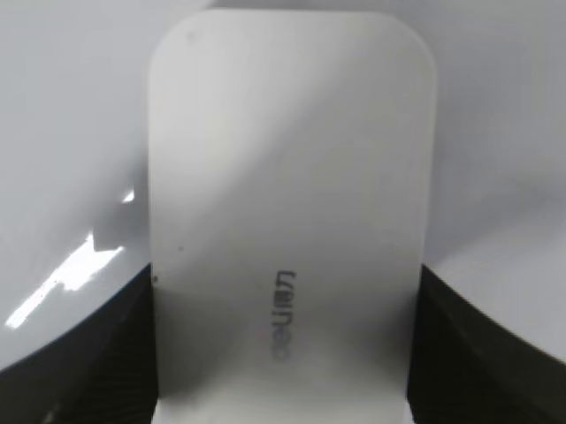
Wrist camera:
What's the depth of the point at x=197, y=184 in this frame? 92 mm
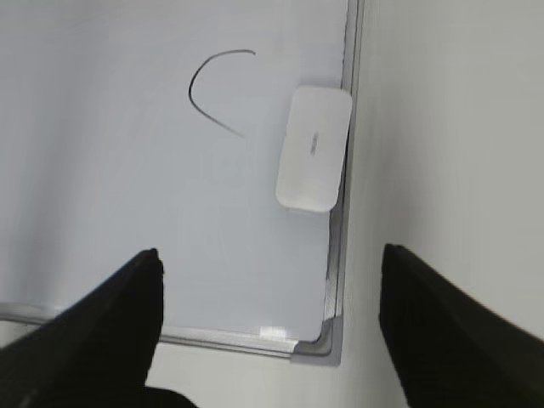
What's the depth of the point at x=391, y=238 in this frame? 419 mm
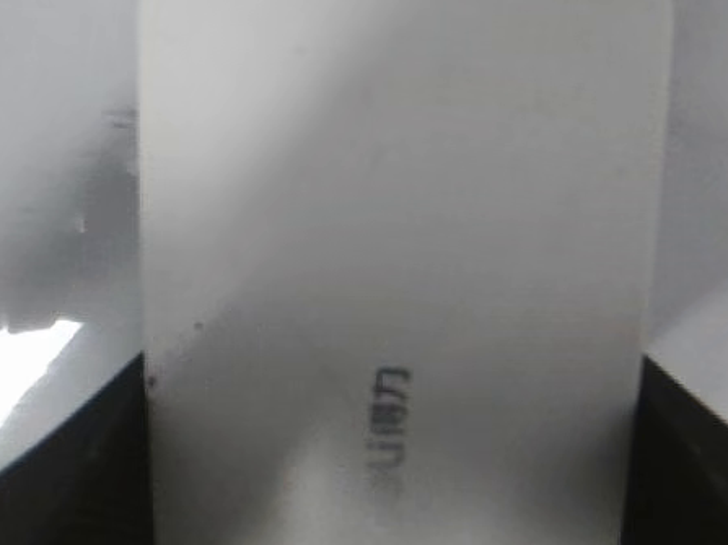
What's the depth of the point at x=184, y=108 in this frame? 89 mm
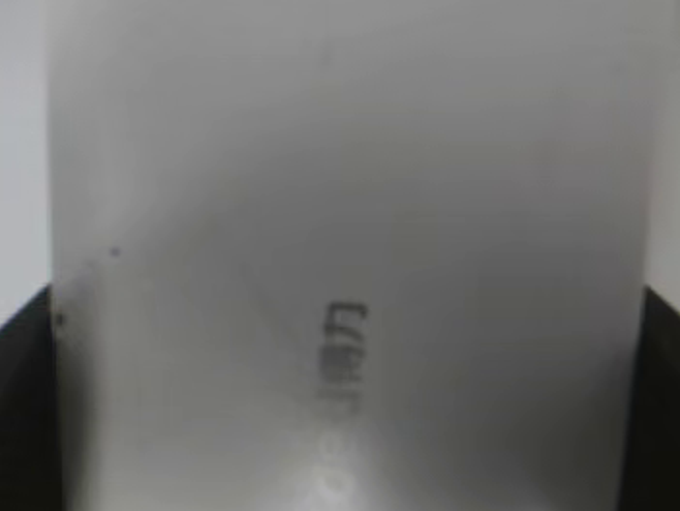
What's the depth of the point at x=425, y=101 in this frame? 90 mm
